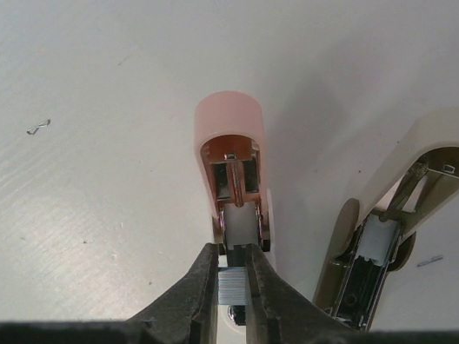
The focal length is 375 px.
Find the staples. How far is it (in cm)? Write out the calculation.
Location: (234, 289)
Edge pixels: (232, 268), (232, 305)
Size in pixels = 305 - 268 = 37 px
Physical size ≈ 1.6 cm
Depth = focal length * physical size / size in pixels = 375 * 1.6 / 37 = 16.2 cm
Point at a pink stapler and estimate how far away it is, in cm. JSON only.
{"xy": [230, 130], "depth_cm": 10.8}
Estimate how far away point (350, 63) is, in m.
0.172
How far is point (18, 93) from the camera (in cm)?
17.9
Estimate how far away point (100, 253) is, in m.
0.180
